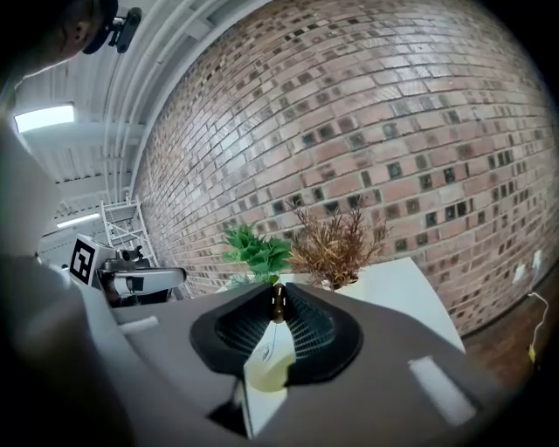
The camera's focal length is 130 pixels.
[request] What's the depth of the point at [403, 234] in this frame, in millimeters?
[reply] 331mm.
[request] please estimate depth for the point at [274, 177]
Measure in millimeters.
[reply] 476mm.
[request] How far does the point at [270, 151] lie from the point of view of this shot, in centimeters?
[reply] 45.9cm.
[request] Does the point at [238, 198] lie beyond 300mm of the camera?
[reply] Yes.
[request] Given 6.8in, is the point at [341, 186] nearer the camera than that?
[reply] No.
